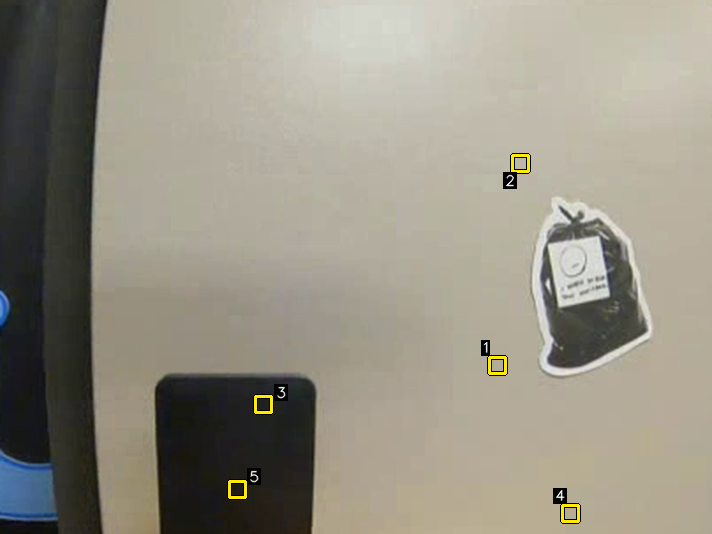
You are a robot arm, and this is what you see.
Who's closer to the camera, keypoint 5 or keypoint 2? keypoint 5
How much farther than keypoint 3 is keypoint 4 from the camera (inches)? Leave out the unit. 2
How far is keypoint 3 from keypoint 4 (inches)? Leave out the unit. 5
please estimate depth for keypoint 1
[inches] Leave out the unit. 6
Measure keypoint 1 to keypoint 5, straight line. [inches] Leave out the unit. 3
